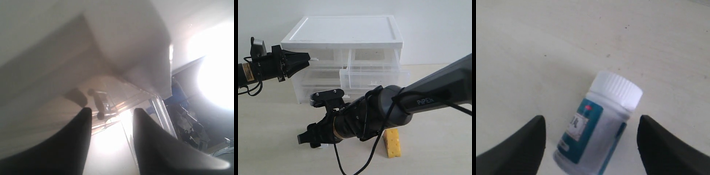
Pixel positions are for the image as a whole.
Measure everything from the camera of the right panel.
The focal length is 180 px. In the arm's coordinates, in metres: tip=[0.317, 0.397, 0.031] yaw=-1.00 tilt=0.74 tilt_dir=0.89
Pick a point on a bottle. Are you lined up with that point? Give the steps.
Bottle: at (595, 125)
Going straight down, the gripper lands at: (591, 127)
Gap right in the picture ≈ 0.005 m
Gap up in the picture ≈ 0.000 m
Picture right, in the arm's axes = (cos(yaw), sin(yaw)) = (cos(-1.00), sin(-1.00)) = (0.540, -0.841)
Picture up, in the arm's axes = (-sin(yaw), cos(yaw)) = (0.841, 0.540)
Move = gap right × picture right + gap up × picture up = 0.005 × (0.540, -0.841) + 0.000 × (0.841, 0.540) = (0.003, -0.004) m
Target = tip + move = (0.317, 0.397) + (0.003, -0.004) = (0.320, 0.393) m
Distance to move = √(0.003² + (-0.004)²) = 0.005 m
Lined up (within 0.02 m)? 0.005 < 0.02, so yes
